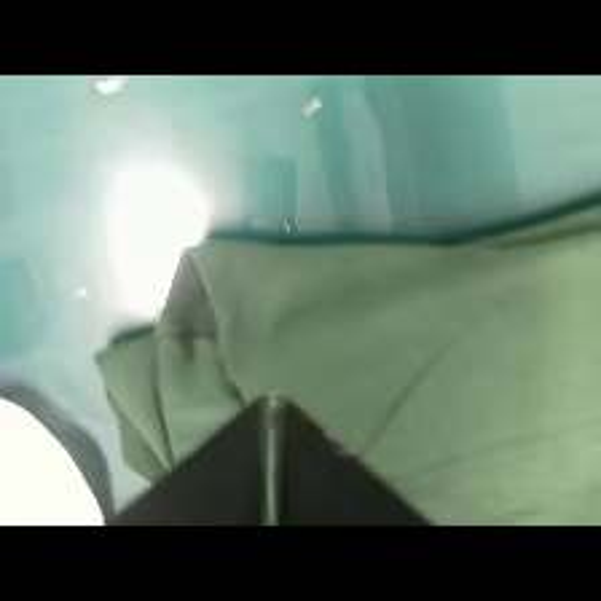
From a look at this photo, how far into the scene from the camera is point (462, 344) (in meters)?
0.261

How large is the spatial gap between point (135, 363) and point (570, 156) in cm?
18.8

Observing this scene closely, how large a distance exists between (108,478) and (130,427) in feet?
0.082

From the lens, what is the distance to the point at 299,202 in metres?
0.249

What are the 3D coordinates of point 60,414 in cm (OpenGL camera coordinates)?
(-9.1, -4.3, -26.6)

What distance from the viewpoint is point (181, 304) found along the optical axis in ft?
0.842

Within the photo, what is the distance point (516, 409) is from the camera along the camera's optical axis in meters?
0.266

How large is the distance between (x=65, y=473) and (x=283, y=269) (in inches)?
4.91

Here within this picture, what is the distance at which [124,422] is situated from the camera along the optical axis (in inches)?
10.44

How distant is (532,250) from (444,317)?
1.70 inches

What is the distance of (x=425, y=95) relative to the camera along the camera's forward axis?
24.1 centimetres

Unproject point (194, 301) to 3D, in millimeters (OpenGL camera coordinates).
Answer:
(-34, 4, -257)

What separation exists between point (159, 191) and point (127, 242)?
0.078 ft

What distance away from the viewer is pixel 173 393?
26.0 centimetres

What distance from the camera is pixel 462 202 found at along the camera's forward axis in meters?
0.247

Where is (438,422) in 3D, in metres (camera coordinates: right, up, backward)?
(0.066, -0.046, -0.267)

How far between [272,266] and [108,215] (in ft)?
0.220

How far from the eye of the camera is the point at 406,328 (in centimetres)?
25.7
